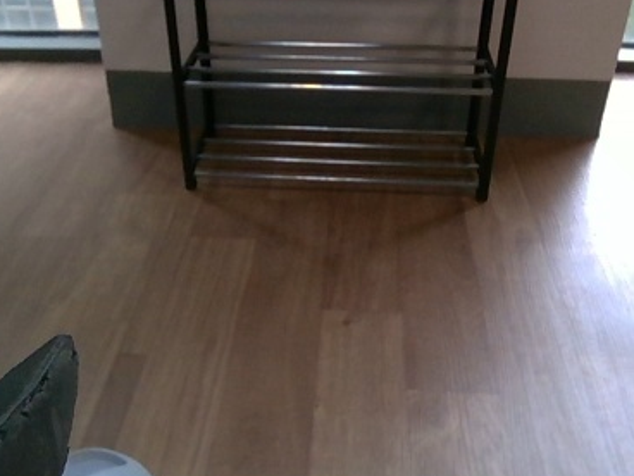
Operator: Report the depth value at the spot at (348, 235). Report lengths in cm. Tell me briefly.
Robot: I'd estimate 99.7 centimeters.
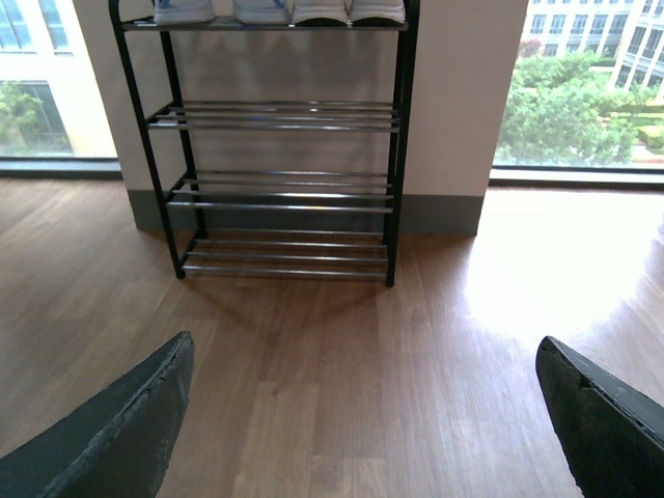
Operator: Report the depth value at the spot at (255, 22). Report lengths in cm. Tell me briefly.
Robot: I'd estimate 68.3 centimeters.
